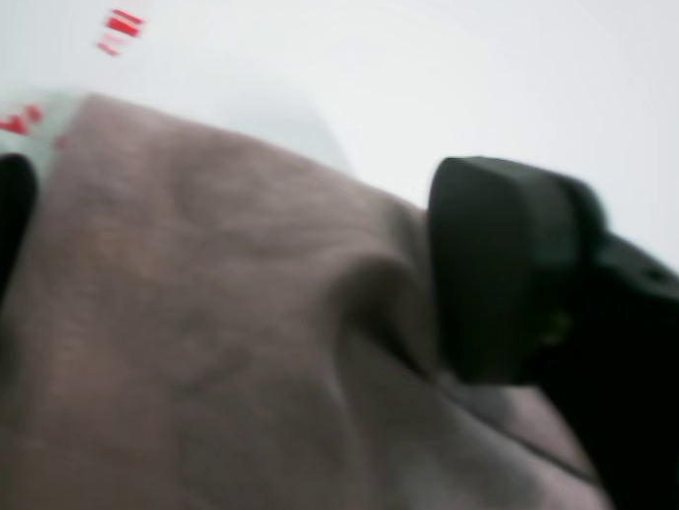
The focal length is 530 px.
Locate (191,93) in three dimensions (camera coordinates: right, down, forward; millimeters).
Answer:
(-38, -42, 132)

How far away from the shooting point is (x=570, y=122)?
0.575 feet

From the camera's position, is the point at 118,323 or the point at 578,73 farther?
the point at 578,73

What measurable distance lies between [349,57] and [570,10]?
87 millimetres

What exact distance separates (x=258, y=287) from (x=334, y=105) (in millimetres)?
67

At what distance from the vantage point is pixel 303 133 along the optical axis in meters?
0.141

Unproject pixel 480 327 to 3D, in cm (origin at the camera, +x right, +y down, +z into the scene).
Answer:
(2.1, 1.1, 8.7)

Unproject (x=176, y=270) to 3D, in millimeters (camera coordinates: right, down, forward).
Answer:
(-31, 3, 98)

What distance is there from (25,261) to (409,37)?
0.414ft

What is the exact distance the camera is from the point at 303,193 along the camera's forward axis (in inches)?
4.33

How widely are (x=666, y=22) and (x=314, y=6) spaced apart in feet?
0.434

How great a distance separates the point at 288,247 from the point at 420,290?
27mm

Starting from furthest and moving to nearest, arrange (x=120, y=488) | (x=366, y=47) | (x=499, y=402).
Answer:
1. (x=366, y=47)
2. (x=499, y=402)
3. (x=120, y=488)

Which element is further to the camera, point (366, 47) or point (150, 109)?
point (366, 47)

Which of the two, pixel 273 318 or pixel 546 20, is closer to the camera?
pixel 273 318

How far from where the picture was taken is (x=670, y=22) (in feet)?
0.675

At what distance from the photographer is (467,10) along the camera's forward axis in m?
0.174

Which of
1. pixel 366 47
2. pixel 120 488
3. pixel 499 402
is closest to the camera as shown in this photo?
pixel 120 488

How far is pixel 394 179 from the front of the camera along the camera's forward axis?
147mm

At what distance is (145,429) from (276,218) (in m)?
0.046

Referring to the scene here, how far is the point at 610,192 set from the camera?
0.173m

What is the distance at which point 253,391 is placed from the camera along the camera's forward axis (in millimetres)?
97

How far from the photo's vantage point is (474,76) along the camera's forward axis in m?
0.167
